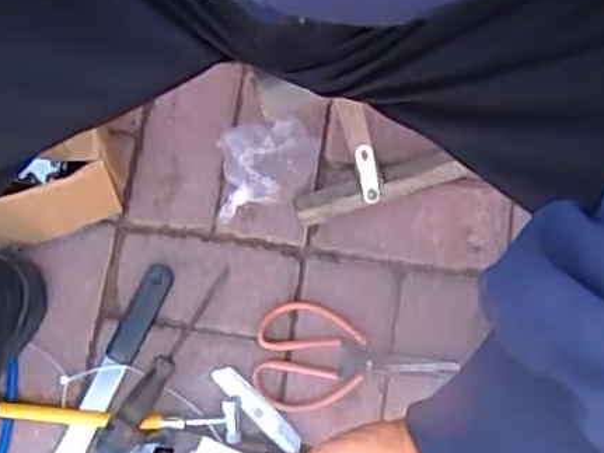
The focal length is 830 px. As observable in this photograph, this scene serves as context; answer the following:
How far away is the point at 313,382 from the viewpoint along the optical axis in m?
0.826

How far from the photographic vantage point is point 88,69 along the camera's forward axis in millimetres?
473

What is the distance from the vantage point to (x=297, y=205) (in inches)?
33.26

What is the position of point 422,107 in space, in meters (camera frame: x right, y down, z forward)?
(0.074, -0.073, 0.517)

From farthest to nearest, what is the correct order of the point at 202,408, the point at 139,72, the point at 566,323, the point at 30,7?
the point at 202,408 > the point at 139,72 > the point at 30,7 > the point at 566,323

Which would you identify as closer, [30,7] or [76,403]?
[30,7]

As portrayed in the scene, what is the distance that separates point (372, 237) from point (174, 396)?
0.835 ft

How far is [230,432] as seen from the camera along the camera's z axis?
0.803 metres

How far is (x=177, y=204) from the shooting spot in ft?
2.883

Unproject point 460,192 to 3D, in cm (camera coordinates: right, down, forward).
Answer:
(16.1, -3.4, 85.4)

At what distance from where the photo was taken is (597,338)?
305mm

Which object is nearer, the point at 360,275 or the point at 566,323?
the point at 566,323

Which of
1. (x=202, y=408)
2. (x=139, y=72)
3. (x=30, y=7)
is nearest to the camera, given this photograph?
(x=30, y=7)

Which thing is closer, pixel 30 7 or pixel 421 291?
pixel 30 7

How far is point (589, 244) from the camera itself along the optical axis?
0.320m

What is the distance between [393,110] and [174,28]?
0.478 feet

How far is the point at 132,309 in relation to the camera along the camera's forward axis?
2.786ft

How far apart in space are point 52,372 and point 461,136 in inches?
20.61

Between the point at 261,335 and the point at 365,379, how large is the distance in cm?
11.2

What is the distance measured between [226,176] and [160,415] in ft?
0.814

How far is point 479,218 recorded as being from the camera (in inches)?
33.17

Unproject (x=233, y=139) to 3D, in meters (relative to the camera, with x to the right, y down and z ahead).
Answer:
(-0.067, -0.085, 0.812)

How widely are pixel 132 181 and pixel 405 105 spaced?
442 mm
